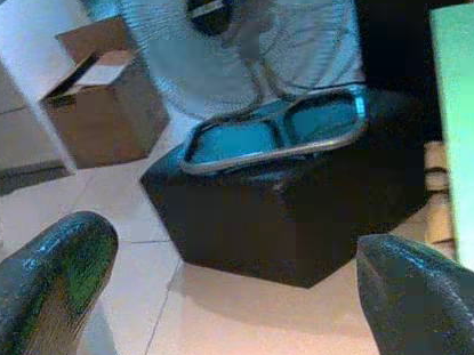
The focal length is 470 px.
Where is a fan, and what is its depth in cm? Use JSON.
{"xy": [233, 13], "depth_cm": 77.1}
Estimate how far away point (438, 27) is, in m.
0.589
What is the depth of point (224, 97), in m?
0.940
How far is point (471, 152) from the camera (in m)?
0.424
